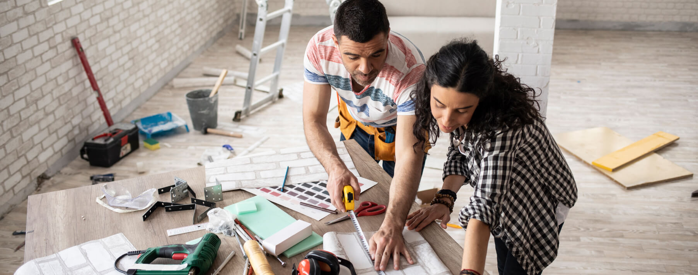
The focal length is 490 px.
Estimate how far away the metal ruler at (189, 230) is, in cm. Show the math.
Edge pixels: (166, 233), (207, 225)
Real size across the line of sight: about 11.9 cm
Apparent size = sqrt((207 - 166)^2 + (233 - 225)^2) = 42 px
Distance = focal length * real size / apparent size = 490 * 11.9 / 42 = 138.8 cm
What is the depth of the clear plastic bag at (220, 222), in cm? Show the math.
Edge pixels: (207, 223), (234, 223)
Real size across the line of sight: about 8.0 cm
Apparent size = 234 - 207 = 27 px
Distance = focal length * real size / apparent size = 490 * 8.0 / 27 = 145.2 cm
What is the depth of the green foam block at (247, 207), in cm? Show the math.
Edge pixels: (236, 209), (256, 206)
Real size across the line of sight: about 6.2 cm
Apparent size = sqrt((256 - 236)^2 + (209 - 206)^2) = 20 px
Distance = focal length * real size / apparent size = 490 * 6.2 / 20 = 151.9 cm
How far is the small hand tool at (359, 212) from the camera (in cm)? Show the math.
Edge pixels: (325, 223), (386, 210)
Real size across the line of sight: about 18.9 cm
Apparent size = sqrt((386 - 325)^2 + (223 - 210)^2) = 62 px
Distance = focal length * real size / apparent size = 490 * 18.9 / 62 = 149.4 cm
